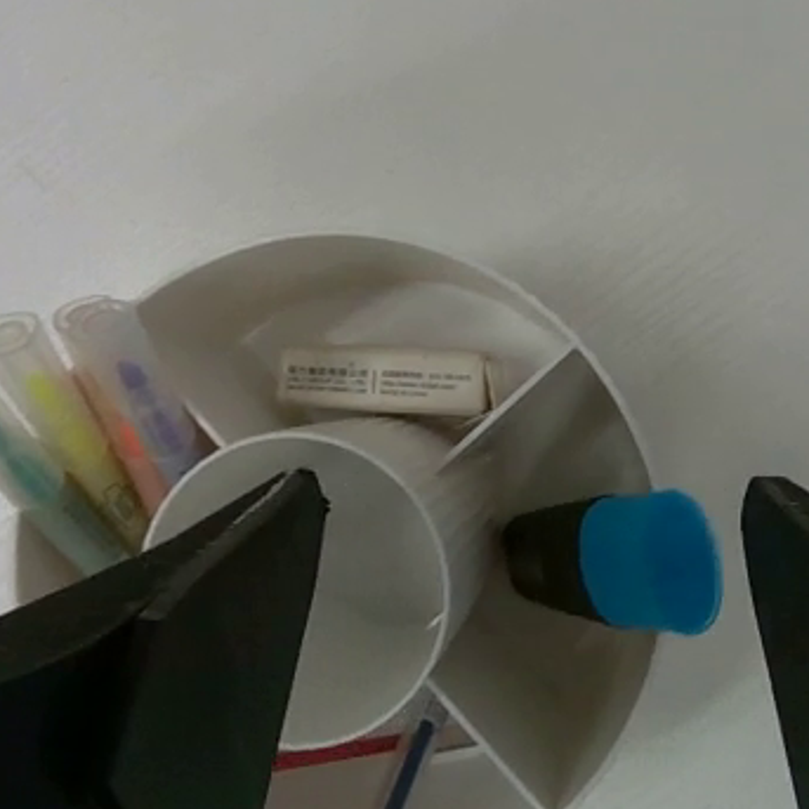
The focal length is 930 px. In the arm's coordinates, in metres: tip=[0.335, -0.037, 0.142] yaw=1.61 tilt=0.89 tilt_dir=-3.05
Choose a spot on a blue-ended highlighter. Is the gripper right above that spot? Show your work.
Blue-ended highlighter: at (616, 560)
Spot straight below the gripper: (565, 450)
Offset right in the picture ≈ 0.014 m
Offset up in the picture ≈ -0.016 m
Picture right, in the arm's axes = (cos(yaw), sin(yaw)) = (cos(1.61), sin(1.61)) = (-0.039, 0.999)
Picture up, in the arm's axes = (-sin(yaw), cos(yaw)) = (-0.999, -0.039)
Move = offset right × picture right + offset up × picture up = 0.014 × (-0.039, 0.999) + (-0.016) × (-0.999, -0.039) = (0.015, 0.015) m
Goal = tip + move = (0.335, -0.037) + (0.015, 0.015) = (0.350, -0.022) m
Length of the move = √(0.015² + 0.015²) = 0.021 m
Lined up (within 0.02 m)? 0.021 ≥ 0.02, so no
